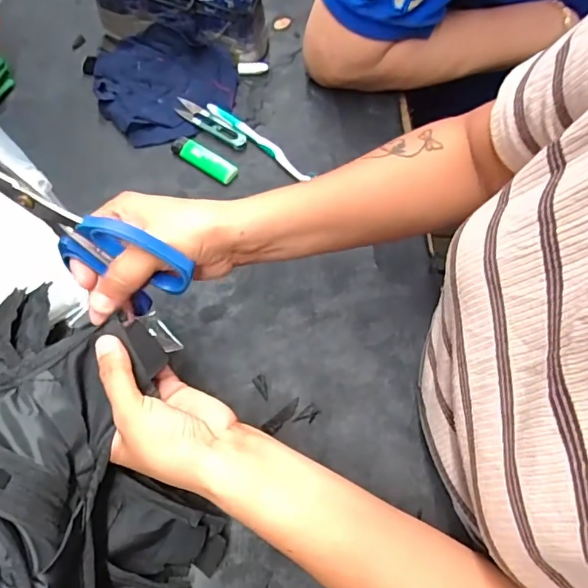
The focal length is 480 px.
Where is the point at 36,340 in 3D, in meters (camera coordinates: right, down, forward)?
(-0.220, 0.039, 0.398)

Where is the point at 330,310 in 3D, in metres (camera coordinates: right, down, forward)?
(0.035, 0.016, 0.476)

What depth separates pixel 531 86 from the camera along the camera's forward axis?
0.295 metres

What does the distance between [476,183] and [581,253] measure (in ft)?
0.444

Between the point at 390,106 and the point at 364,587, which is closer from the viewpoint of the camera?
the point at 364,587

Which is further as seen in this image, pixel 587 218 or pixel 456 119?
pixel 456 119

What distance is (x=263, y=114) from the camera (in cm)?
57.2

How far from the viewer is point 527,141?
0.305m

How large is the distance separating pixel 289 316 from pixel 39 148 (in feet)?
1.166

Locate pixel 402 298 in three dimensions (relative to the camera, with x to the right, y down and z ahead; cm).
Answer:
(10.4, 0.4, 47.8)

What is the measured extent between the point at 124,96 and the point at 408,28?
322 millimetres

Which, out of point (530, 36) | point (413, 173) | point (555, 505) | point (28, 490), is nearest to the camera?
point (555, 505)

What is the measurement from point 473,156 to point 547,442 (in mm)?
208

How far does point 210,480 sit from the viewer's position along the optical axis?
27.2cm

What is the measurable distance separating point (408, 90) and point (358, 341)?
30.9 centimetres

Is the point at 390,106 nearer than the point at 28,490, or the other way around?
the point at 28,490

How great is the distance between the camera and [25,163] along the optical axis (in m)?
0.517

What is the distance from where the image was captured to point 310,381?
0.446 m

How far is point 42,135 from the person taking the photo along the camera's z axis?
0.557 meters

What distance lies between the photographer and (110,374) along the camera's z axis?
0.940 ft

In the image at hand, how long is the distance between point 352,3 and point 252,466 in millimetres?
429

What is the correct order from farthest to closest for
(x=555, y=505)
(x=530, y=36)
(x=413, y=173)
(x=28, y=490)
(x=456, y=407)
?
(x=530, y=36)
(x=413, y=173)
(x=456, y=407)
(x=28, y=490)
(x=555, y=505)

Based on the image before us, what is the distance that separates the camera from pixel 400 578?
27.4 centimetres
